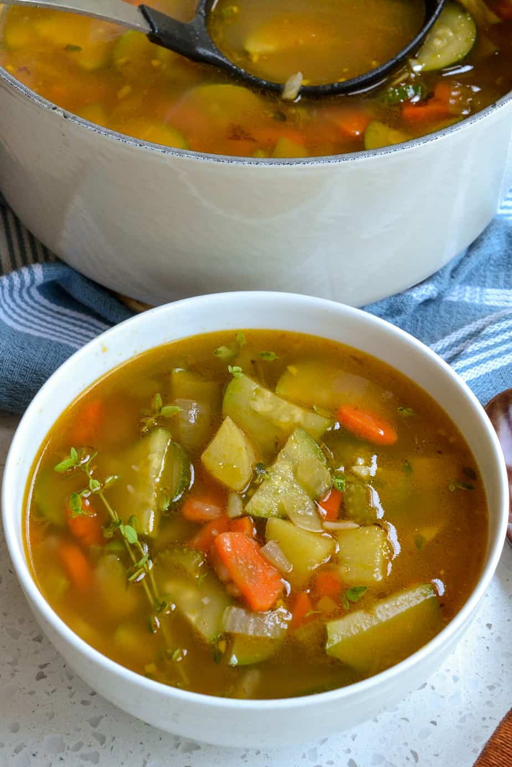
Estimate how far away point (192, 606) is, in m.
0.594
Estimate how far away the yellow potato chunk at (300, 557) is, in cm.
60.1
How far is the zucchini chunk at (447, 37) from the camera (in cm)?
72.0
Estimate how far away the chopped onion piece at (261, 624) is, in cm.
58.9
